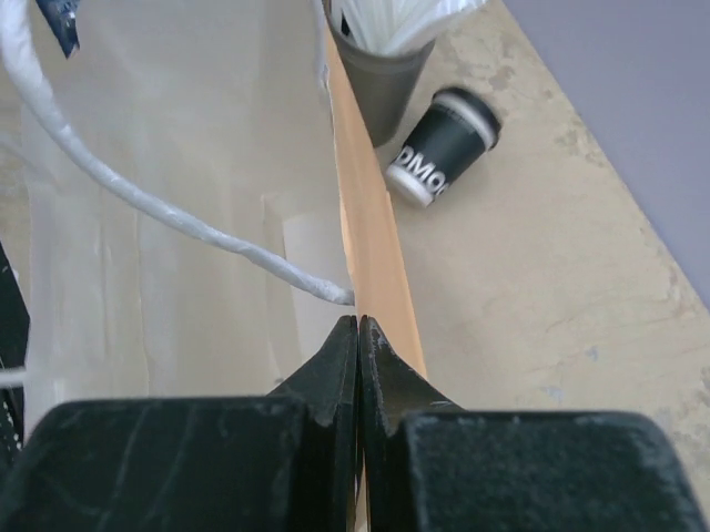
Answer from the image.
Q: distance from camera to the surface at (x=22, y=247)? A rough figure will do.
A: 444mm
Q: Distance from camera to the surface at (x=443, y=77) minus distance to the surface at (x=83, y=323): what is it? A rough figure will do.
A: 176mm
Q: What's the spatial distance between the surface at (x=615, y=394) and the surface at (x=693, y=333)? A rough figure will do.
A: 144mm
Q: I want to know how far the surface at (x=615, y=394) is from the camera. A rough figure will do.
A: 507mm
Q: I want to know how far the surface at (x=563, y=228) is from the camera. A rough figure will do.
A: 553mm
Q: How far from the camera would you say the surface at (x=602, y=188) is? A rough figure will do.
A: 579mm
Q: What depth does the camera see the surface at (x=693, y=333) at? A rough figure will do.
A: 544mm
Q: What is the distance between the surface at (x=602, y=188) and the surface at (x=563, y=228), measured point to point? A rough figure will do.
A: 91mm
